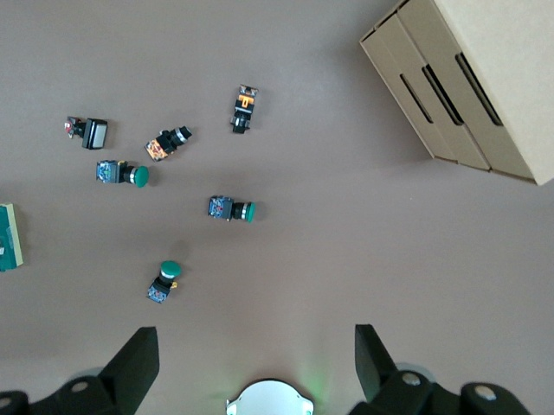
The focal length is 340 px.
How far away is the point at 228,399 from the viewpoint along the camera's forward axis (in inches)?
28.85

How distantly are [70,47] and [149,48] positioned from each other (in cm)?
12.8

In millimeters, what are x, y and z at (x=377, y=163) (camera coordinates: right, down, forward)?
(178, -81, 602)

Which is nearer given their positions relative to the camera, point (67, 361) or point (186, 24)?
point (186, 24)

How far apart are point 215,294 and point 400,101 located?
0.494 metres

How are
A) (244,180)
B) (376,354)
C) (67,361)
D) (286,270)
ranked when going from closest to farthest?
1. (376,354)
2. (244,180)
3. (286,270)
4. (67,361)

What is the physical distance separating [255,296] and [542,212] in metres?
0.573

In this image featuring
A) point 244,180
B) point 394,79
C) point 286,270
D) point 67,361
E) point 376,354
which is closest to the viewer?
point 376,354

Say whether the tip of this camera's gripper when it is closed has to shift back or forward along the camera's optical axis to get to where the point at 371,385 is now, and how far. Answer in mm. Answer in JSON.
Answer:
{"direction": "back", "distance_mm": 41}

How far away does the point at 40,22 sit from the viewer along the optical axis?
20.98 inches

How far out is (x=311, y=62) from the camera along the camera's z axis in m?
0.555

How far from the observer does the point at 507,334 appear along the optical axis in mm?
700

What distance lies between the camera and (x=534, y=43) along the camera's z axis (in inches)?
12.51

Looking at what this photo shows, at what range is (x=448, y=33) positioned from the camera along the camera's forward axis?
322mm

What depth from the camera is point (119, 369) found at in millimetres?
114

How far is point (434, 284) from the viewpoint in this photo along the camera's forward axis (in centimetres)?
66.7

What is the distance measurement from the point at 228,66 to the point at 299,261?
0.374m

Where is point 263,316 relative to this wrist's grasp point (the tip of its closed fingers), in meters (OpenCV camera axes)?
(-0.021, 0.158, 0.516)

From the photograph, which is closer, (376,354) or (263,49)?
(376,354)

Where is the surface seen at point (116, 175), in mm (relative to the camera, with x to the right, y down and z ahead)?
(-278, -58, 570)

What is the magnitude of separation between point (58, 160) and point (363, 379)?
0.645 metres

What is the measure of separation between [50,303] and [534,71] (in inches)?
33.45

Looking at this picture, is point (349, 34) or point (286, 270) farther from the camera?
point (286, 270)

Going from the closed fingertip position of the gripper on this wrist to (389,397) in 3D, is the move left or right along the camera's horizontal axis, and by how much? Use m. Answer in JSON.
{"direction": "right", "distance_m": 0.042}

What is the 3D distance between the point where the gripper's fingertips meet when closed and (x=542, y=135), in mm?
359

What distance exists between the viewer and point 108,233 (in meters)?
0.628

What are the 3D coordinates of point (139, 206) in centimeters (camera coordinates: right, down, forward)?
(-25.7, -0.5, 61.6)
